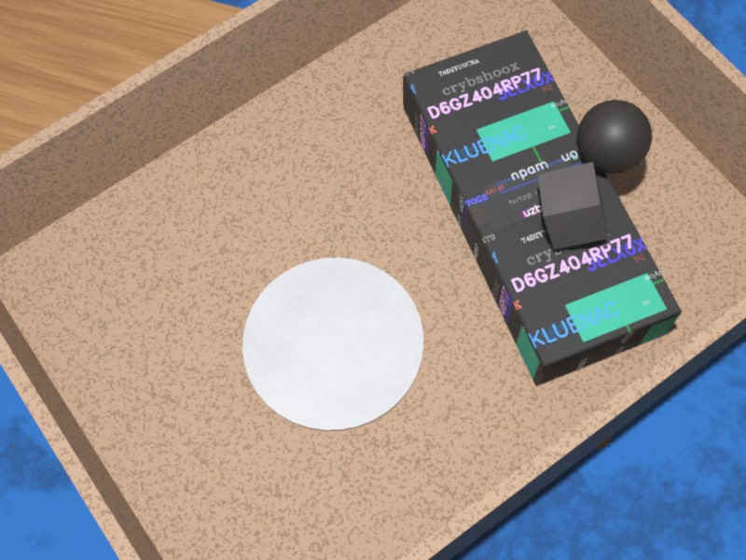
I want to know how far the block seen at x=573, y=205 is from the camera.
A. 91 cm
B. 52 cm
B
Is point x=176, y=81 more than 100 cm from where the picture was taken?
A. No
B. Yes
A
In this picture, how far from the camera is the ball seen at x=614, y=136?
A. 53 cm
B. 77 cm
C. 160 cm
D. 111 cm
A
I want to know how far point x=176, y=81 is from the coaster seen at x=333, y=344.
A. 31 cm
B. 55 cm
C. 10 cm
D. 17 cm
D
